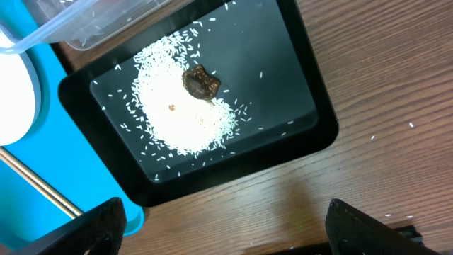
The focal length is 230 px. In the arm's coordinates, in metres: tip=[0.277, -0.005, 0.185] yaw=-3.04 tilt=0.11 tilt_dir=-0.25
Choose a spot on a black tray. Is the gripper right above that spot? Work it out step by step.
Black tray: pixel (253, 47)
Spot straight below the gripper: (242, 95)
Error right in the picture ≈ 0.011 m
Error up in the picture ≈ 0.054 m
Picture right, in the arm's axes = (cos(yaw), sin(yaw)) = (cos(-3.04), sin(-3.04)) = (-0.995, -0.101)
Picture up, in the arm's axes = (-sin(yaw), cos(yaw)) = (0.101, -0.995)
Move = error right × picture right + error up × picture up = 0.011 × (-0.995, -0.101) + 0.054 × (0.101, -0.995) = (-0.005, -0.055) m
New position = tip + move = (0.277, -0.005) + (-0.005, -0.055) = (0.272, -0.060) m
Distance to move = √((-0.005)² + (-0.055)²) = 0.055 m
Lined up (within 0.02 m)? 0.055 ≥ 0.02, so no
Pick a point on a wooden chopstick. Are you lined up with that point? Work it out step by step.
Wooden chopstick: pixel (69, 209)
Spot straight below the gripper: (242, 95)
Error right in the picture ≈ -0.275 m
Error up in the picture ≈ -0.201 m
Picture right, in the arm's axes = (cos(yaw), sin(yaw)) = (cos(-3.04), sin(-3.04)) = (-0.995, -0.101)
Picture up, in the arm's axes = (-sin(yaw), cos(yaw)) = (0.101, -0.995)
Move = error right × picture right + error up × picture up = -0.275 × (-0.995, -0.101) + (-0.201) × (0.101, -0.995) = (0.253, 0.228) m
New position = tip + move = (0.277, -0.005) + (0.253, 0.228) = (0.530, 0.223) m
Distance to move = √(0.253² + 0.228²) = 0.341 m
Lined up (within 0.02 m)? 0.341 ≥ 0.02, so no
